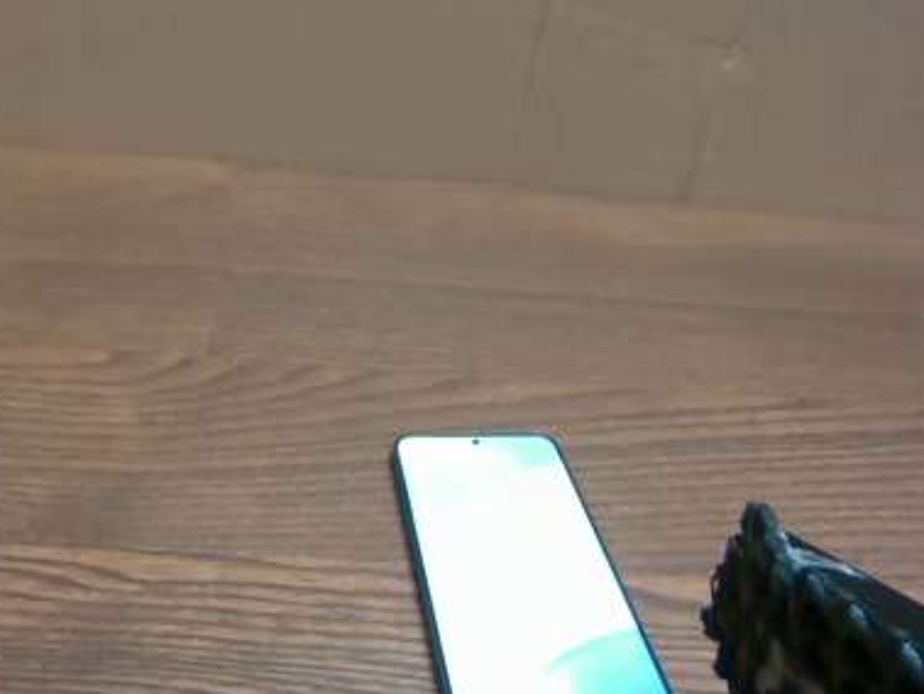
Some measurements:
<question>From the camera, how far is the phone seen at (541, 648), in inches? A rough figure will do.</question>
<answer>11</answer>
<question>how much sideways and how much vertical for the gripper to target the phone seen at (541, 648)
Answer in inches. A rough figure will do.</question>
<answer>right: 3, down: 6</answer>
